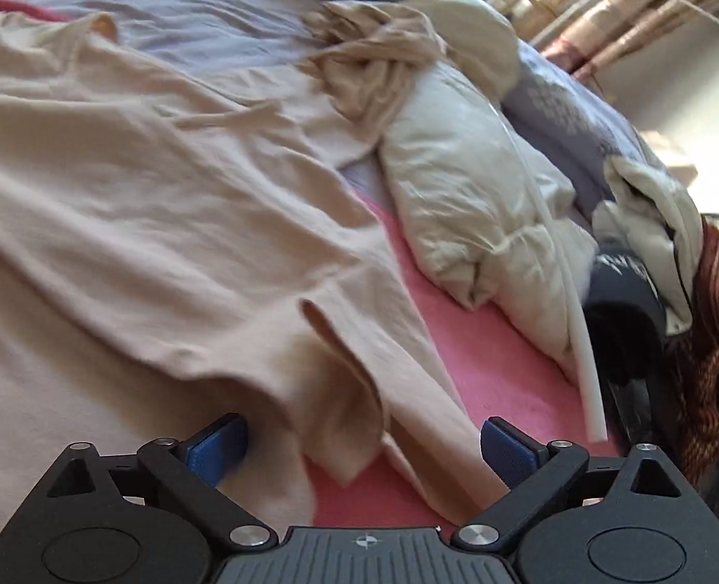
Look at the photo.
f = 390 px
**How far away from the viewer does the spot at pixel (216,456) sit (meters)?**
0.097 m

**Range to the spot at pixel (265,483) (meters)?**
0.114 m

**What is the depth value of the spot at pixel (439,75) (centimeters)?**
40.1 cm

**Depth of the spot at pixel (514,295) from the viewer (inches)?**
12.0 in

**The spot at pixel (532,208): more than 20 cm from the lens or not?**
yes

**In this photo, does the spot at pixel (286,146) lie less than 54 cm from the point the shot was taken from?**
yes

